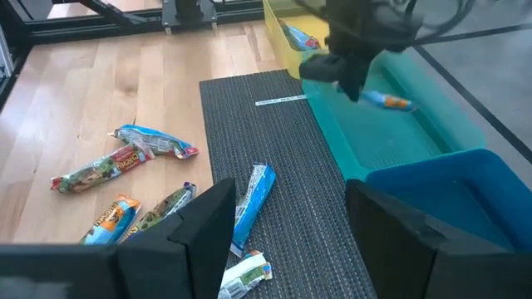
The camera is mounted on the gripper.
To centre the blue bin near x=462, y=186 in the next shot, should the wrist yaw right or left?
right
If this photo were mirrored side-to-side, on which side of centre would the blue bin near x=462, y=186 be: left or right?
left
